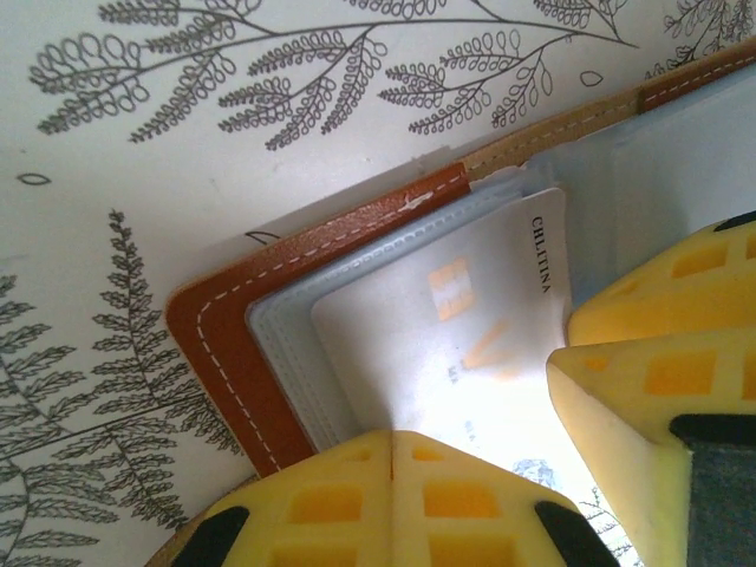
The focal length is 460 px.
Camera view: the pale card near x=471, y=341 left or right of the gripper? Right.
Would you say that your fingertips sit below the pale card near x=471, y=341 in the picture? Yes.
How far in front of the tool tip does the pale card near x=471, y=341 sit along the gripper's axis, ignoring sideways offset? About 0.4 inches.
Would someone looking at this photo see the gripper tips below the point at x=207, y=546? No.
